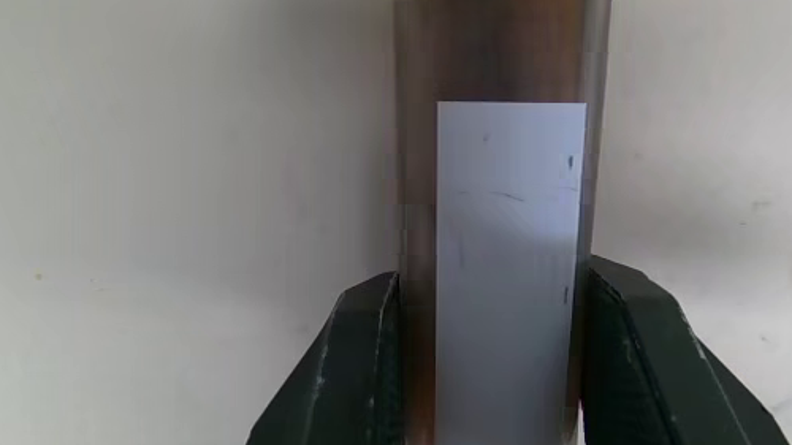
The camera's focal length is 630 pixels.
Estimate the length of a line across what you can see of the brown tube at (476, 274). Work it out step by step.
Actual size ≈ 2.4 cm
Endpoints: (401, 274), (582, 274)
Apparent size = 582 - 401 = 181 px
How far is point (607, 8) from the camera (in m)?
0.076
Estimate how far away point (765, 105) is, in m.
0.100
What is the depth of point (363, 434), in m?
0.063
